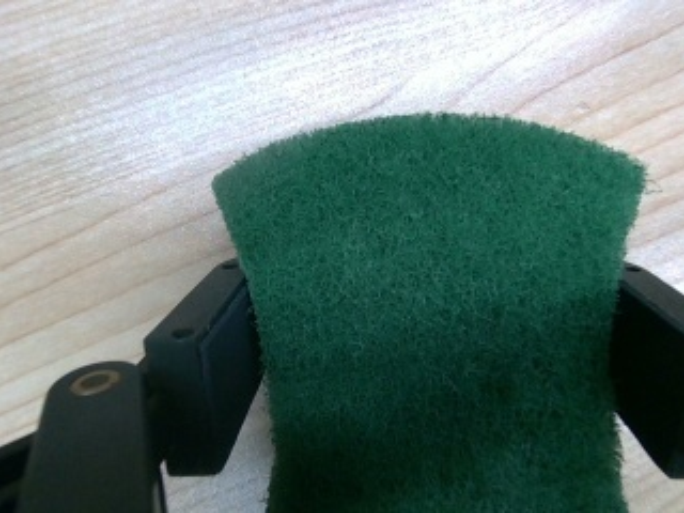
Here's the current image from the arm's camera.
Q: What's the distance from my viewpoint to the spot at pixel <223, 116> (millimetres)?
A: 109 millimetres
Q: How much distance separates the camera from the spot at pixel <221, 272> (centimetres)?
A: 8.5 centimetres
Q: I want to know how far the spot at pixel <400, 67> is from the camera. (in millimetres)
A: 106 millimetres
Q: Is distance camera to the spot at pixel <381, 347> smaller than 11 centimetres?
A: yes
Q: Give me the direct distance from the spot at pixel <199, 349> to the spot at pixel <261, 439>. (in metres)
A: 0.053 metres
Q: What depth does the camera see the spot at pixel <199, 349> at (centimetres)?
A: 6.6 centimetres
